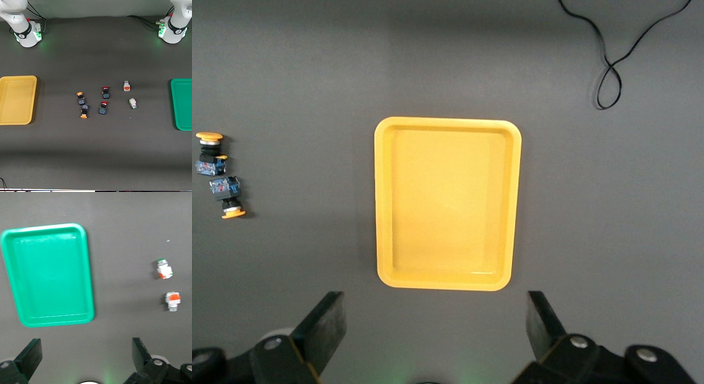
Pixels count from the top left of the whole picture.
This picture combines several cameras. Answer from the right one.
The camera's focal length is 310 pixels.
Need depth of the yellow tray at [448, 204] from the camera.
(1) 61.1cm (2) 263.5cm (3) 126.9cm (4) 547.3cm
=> 1
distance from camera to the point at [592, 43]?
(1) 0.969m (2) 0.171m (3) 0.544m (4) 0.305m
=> 3
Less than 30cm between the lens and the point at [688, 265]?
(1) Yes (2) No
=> 2
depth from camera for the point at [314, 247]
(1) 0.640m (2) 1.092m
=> 1
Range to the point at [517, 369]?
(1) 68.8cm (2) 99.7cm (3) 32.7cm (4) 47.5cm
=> 1
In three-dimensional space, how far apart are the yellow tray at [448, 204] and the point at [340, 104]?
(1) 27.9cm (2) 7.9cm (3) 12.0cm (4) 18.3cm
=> 1
